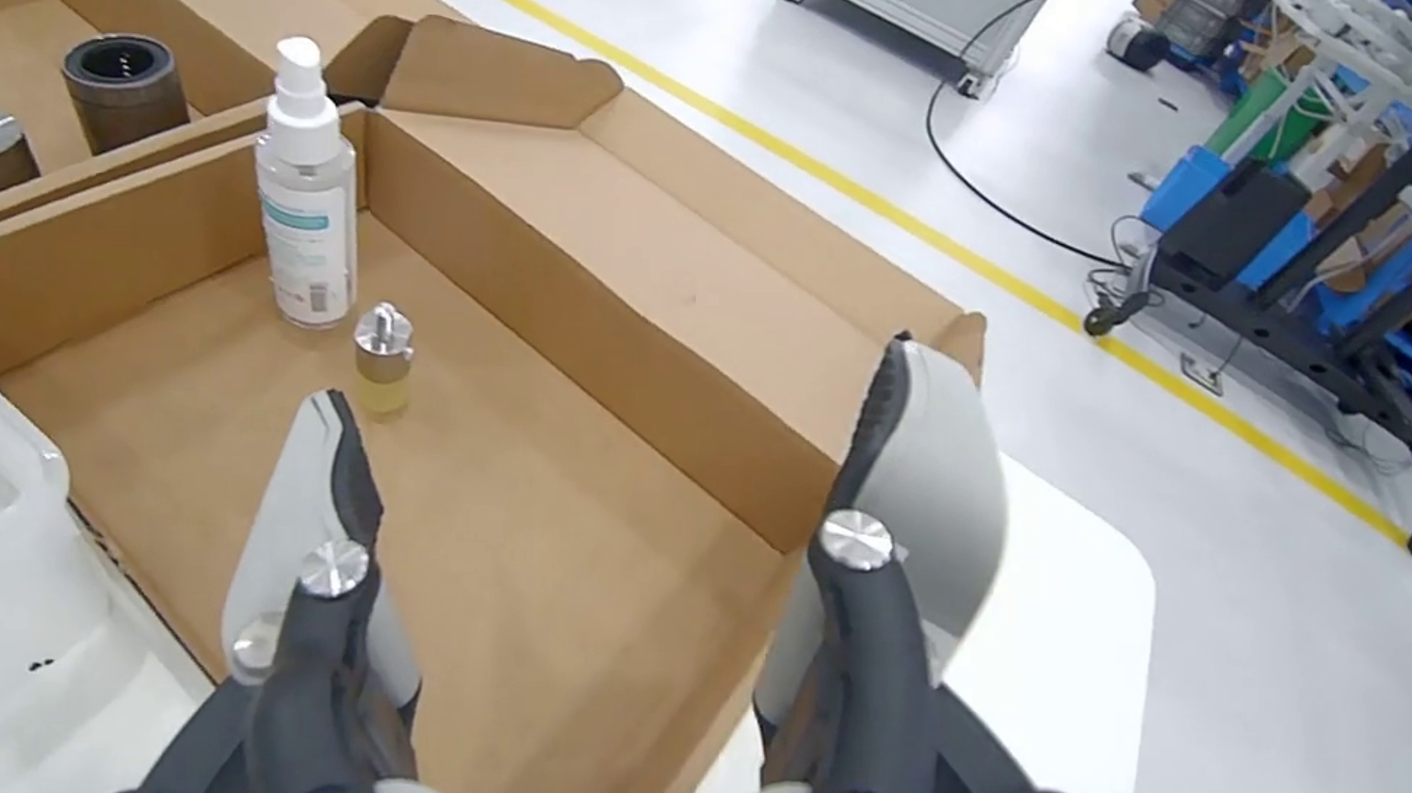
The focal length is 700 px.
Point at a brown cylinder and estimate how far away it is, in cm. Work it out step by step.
Pixel: (122, 82)
Edges: (74, 104), (177, 67)
Span in pixels = √((177 − 74)² + (104 − 67)²) = 109 px
Actual span ≈ 5.1 cm
Depth = focal length × actual span / span in pixels = 700 × 5.1 / 109 = 32.8 cm
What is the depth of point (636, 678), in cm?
28.9
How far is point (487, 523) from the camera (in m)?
0.316
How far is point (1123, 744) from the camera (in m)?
0.316
